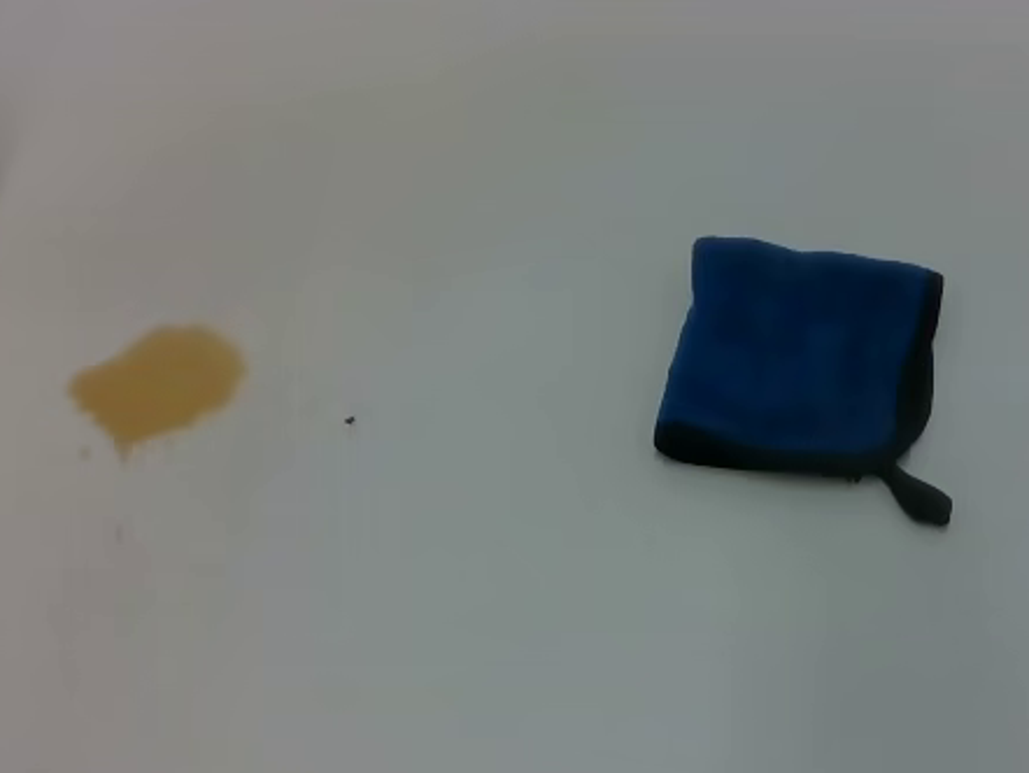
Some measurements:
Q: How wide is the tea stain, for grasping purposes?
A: About 0.065 meters, judging by the image.
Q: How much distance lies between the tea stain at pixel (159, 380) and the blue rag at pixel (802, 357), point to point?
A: My estimate is 0.272 meters.
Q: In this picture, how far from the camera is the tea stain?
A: 0.604 meters or so.
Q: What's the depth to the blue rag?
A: Around 0.590 meters.
